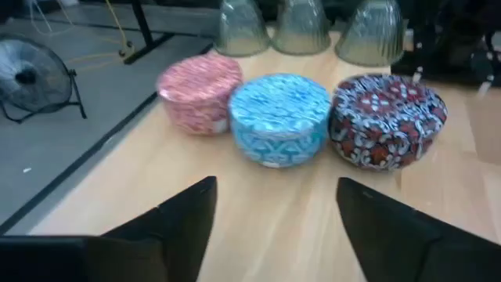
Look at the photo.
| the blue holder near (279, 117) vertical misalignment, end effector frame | 19 mm up |
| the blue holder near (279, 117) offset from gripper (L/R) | 6 mm to the right |
